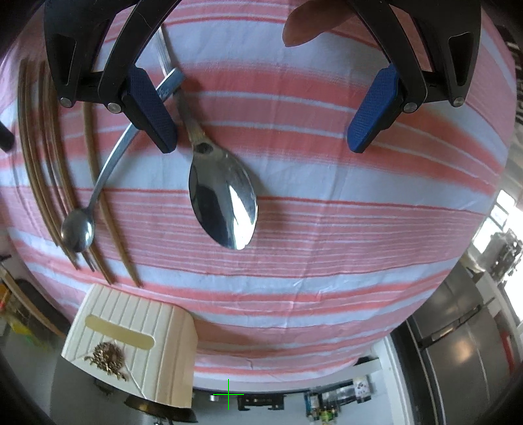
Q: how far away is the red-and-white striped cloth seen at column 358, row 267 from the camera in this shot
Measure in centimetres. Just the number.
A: 17.7
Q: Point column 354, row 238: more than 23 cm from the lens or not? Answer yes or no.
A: no
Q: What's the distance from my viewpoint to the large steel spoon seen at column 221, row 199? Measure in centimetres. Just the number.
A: 11.8
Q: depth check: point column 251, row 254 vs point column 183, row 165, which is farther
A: point column 251, row 254
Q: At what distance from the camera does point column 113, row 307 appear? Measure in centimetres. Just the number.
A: 17.2
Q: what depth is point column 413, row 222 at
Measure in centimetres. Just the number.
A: 15.0
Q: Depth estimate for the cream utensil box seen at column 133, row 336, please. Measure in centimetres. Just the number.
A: 15.4
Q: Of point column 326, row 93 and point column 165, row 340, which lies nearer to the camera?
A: point column 326, row 93
